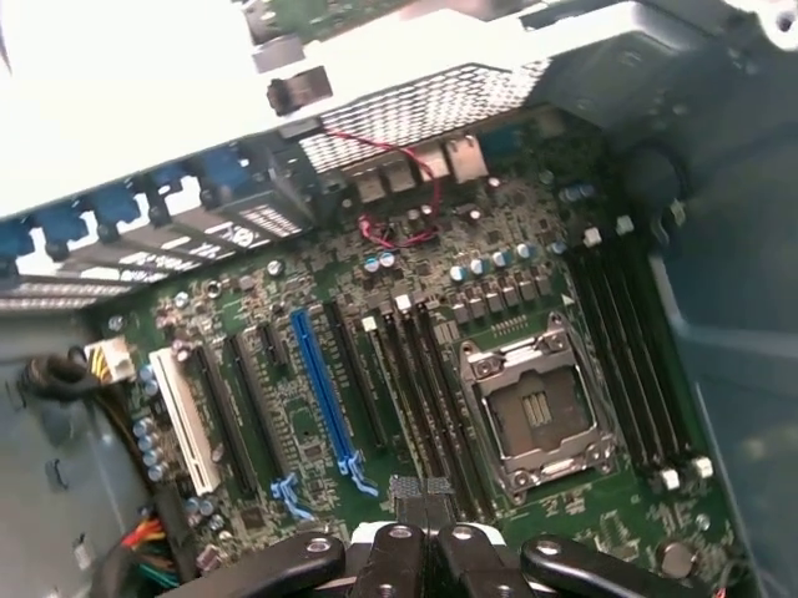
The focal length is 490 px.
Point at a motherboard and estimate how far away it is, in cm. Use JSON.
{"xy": [491, 360], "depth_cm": 29.0}
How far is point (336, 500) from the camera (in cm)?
29.4
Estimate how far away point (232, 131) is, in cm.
14.1
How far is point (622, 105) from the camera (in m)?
0.217
